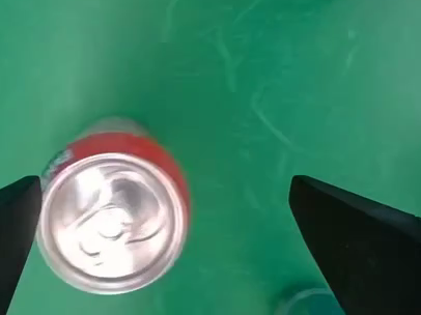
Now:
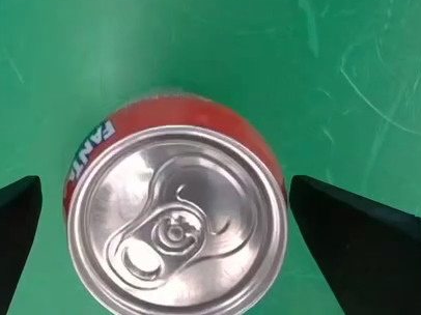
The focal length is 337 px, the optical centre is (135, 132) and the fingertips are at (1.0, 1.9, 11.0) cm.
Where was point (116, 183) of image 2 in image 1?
[72, 192]
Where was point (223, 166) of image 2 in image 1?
[146, 181]
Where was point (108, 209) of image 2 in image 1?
[65, 210]
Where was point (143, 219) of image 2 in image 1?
[89, 216]
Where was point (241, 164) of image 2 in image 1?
[158, 180]
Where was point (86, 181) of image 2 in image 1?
[50, 191]
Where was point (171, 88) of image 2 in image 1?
[121, 117]
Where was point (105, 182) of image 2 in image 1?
[64, 191]
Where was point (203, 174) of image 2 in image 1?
[133, 185]
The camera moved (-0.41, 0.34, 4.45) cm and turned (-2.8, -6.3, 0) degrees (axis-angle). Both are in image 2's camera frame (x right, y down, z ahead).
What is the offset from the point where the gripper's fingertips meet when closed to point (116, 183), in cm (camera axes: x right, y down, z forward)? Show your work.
In image 1: (72, 192)
Lens distortion: small
Corrected for the turn = (72, 192) rotated by (2.8, 6.3, 0) degrees = (110, 174)
Disparity in y = 174 − 183 = -9 px, too small to triangulate
Depth ≈ 10.6 cm
Right of the camera = (x − centre x) × depth ÷ focal length = (116 − 135) × 10.6 ÷ 337 = -0.6 cm
Down from the camera = (y − centre y) × depth ÷ focal length = (183 − 132) × 10.6 ÷ 337 = 1.6 cm
From the fingertips = (right, down, depth) − fingertips = (-0.6, 1.6, 10.6) − (1.0, 1.9, 11.0) = (-1.6, -0.3, -0.4) cm
Is that point where the fingertips would close? yes
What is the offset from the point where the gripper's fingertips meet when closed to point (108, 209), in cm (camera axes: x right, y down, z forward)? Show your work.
In image 1: (65, 210)
Lens distortion: small, but the parallax is too slight for a reliable depth
Depth ≈ 10.7 cm
Right of the camera = (x − centre x) × depth ÷ focal length = (108 − 135) × 10.7 ÷ 337 = -0.9 cm
Down from the camera = (y − centre y) × depth ÷ focal length = (209 − 132) × 10.7 ÷ 337 = 2.4 cm
From the fingertips = (right, down, depth) − fingertips = (-0.9, 2.4, 10.7) − (1.0, 1.9, 11.0) = (-1.9, 0.5, -0.3) cm
Is that point where the fingertips would close? yes
